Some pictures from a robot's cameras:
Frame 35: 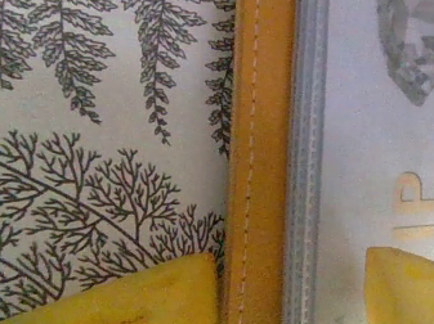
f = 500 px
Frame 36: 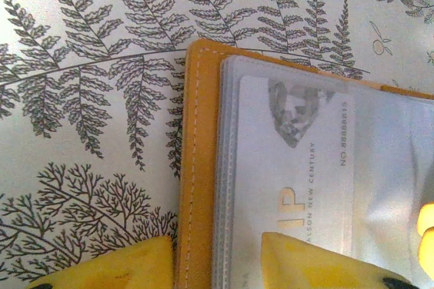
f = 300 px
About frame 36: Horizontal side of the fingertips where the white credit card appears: right
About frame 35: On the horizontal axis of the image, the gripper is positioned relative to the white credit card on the left.
